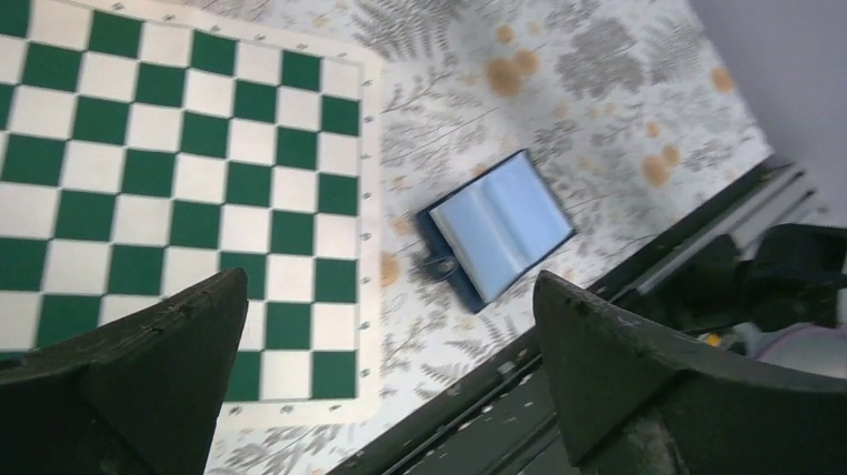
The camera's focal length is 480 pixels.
How far forward is the card holder at (x=497, y=224), measured from the fingertips along where the gripper points? -> roughly 20.3 cm
tool tip to the chessboard at (x=150, y=131), distance please -> roughly 29.8 cm
need to line the fingers up with the card holder at (x=497, y=224), which way, left or right? -> right
